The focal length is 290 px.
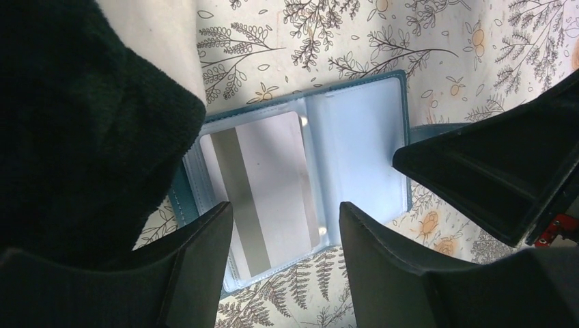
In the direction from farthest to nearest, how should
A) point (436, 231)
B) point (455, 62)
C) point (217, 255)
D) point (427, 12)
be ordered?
point (436, 231), point (455, 62), point (427, 12), point (217, 255)

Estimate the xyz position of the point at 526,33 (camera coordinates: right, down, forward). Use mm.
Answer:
(194, -110, 239)

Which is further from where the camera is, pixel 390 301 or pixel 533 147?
pixel 533 147

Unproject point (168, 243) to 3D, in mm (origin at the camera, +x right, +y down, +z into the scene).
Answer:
(-37, 23, 89)

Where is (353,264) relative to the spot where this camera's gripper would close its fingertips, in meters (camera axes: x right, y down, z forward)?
(0.027, 0.020, -0.033)

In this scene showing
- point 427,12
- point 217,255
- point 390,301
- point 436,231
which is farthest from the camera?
point 436,231

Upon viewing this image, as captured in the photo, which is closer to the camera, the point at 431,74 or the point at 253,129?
the point at 253,129

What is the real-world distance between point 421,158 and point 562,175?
2.57 inches

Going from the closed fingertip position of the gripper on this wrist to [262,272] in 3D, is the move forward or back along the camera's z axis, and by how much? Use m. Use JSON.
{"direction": "forward", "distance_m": 0.022}

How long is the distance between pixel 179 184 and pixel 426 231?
198mm

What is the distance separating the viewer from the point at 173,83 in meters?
0.090

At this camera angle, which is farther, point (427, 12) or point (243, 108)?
point (427, 12)

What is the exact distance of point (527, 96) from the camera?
0.259 meters

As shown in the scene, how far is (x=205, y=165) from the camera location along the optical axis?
0.473ft

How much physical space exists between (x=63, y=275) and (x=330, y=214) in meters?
0.153

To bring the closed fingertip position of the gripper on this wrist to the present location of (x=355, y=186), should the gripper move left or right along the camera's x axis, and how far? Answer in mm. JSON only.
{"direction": "right", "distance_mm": 43}

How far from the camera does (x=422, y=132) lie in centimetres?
20.8

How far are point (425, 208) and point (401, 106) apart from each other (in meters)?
0.092

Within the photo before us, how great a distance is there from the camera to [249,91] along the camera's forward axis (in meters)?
0.156

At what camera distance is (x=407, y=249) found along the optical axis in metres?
0.084

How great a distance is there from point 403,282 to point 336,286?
0.518ft

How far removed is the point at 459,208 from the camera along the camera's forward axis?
0.509 feet

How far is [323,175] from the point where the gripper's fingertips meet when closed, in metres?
0.036

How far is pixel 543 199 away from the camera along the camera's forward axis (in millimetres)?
124

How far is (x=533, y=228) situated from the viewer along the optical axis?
0.131 meters

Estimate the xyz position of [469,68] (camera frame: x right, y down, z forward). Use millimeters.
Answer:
(136, -75, 221)
